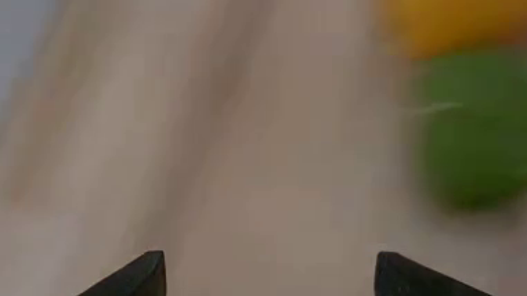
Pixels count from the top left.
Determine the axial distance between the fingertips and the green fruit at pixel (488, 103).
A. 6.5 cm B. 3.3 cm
B
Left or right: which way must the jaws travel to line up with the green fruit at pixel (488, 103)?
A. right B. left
A
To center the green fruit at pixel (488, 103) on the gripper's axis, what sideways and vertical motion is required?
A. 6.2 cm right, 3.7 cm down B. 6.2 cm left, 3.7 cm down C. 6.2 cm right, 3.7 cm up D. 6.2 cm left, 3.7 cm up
C
